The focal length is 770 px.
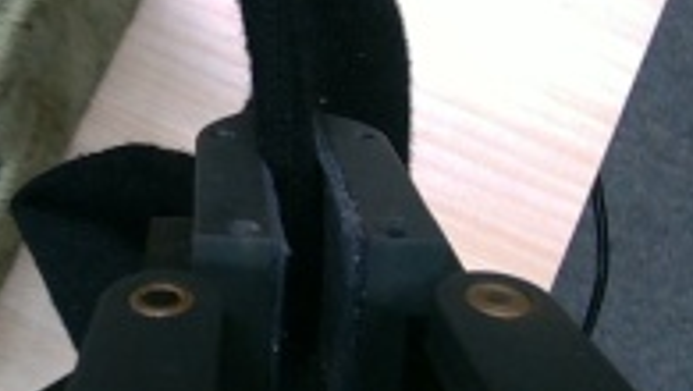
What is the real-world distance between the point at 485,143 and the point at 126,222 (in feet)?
0.60

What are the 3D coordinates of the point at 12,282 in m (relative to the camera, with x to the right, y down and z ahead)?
(-0.127, 0.034, 0.280)

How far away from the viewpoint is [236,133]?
0.11m

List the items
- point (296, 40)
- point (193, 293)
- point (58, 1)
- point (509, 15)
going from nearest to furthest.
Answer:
point (193, 293)
point (296, 40)
point (58, 1)
point (509, 15)

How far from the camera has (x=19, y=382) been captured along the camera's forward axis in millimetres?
280

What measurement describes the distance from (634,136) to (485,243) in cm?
77.0

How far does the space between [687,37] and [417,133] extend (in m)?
0.83

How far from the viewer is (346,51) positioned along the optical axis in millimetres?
144

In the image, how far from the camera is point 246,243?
0.258 feet

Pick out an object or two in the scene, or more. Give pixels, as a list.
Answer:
- held sock (296, 8)

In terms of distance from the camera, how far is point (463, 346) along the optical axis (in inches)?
2.77

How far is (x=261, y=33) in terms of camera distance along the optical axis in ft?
0.32

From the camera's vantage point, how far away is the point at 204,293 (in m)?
0.07

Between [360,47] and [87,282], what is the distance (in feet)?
0.25

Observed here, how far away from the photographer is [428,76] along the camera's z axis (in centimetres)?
30.6

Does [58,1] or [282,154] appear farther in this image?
[58,1]

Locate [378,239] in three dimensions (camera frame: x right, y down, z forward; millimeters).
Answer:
(3, 4, 80)
